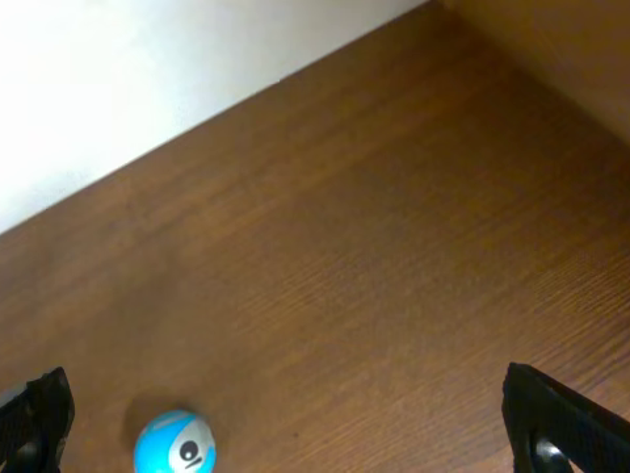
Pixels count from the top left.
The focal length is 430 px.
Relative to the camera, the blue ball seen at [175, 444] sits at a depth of 28.4 cm.
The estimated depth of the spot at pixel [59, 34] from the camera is 32.9 cm.
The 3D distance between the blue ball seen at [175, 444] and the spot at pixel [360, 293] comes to 19.0 cm.
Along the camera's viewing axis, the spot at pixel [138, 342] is 37.6 cm out.
